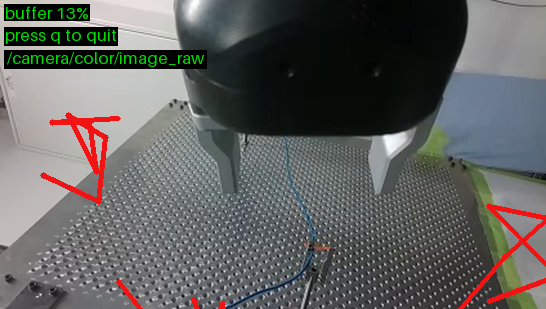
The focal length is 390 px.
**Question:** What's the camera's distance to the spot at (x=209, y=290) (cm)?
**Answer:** 58.4

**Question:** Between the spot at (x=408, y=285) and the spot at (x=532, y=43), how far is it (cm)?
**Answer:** 91.0

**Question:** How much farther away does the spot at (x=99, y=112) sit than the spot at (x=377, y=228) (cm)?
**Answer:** 100.1

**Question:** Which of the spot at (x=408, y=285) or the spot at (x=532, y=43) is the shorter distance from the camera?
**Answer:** spot at (x=408, y=285)

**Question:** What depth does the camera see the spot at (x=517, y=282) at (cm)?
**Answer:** 68.9

